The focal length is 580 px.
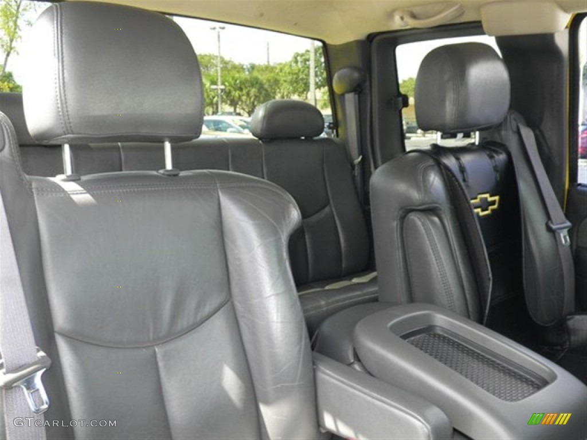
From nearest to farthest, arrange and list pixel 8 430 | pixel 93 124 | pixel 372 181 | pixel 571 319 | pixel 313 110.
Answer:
pixel 8 430
pixel 93 124
pixel 372 181
pixel 571 319
pixel 313 110

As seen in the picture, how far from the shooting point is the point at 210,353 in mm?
1295

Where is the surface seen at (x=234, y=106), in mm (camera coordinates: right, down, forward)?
(-296, -568, 2896)

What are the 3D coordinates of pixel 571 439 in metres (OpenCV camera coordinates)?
(0.60, 0.47, 1.24)

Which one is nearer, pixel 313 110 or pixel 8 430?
pixel 8 430

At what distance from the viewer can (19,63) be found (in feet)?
6.90

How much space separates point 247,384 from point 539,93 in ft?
6.77

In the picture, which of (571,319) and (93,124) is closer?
(93,124)

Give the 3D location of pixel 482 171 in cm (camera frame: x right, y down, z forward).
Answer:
(71, -18, 219)

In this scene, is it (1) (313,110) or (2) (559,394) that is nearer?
(2) (559,394)

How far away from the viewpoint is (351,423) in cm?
129

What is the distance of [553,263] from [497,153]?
20.5 inches

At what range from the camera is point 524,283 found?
93.0 inches

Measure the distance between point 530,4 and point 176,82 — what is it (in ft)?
5.71

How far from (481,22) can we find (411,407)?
2.22m

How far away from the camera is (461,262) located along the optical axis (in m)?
1.93

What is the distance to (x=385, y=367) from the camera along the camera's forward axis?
1390 millimetres

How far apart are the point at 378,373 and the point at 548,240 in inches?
51.3

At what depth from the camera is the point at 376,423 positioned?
1.21 meters

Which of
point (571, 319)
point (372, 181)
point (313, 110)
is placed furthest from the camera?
point (313, 110)

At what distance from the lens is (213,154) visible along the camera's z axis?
8.57 feet

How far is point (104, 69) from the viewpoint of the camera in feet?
3.83

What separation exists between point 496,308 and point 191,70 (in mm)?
1568
